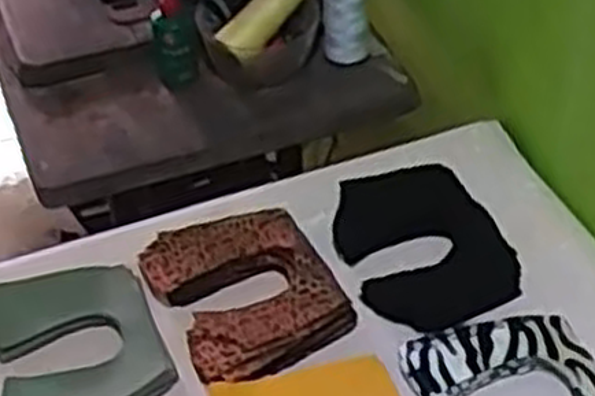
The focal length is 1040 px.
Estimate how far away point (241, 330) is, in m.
0.82
